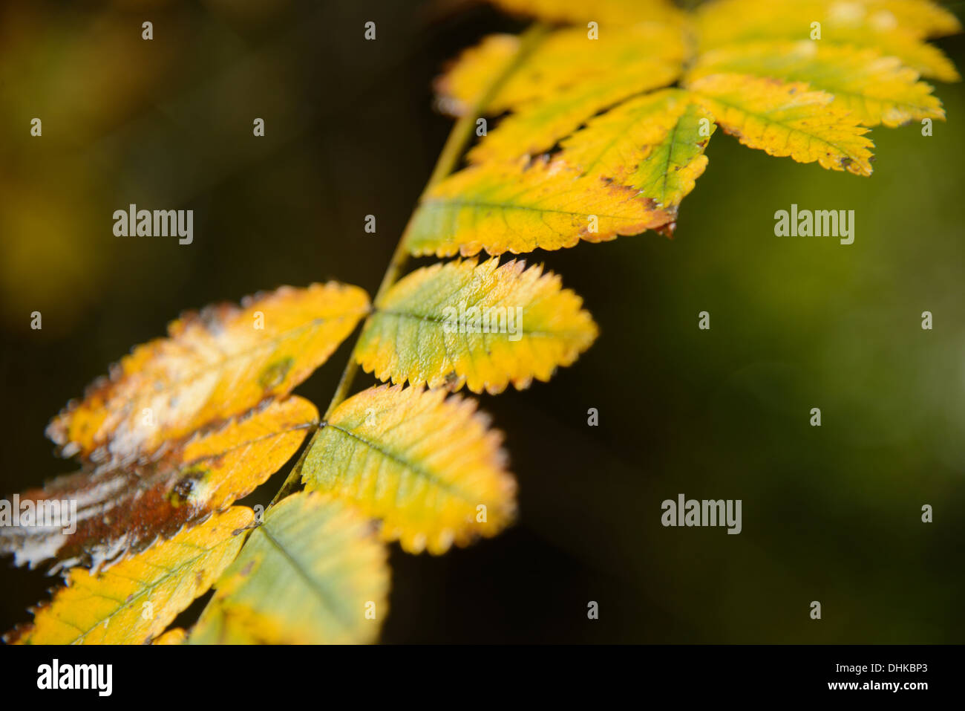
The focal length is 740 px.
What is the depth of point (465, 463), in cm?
4.9
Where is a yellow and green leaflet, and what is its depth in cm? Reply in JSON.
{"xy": [209, 372], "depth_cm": 6.8}
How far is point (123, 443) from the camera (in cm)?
6.8
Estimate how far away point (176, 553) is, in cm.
5.6
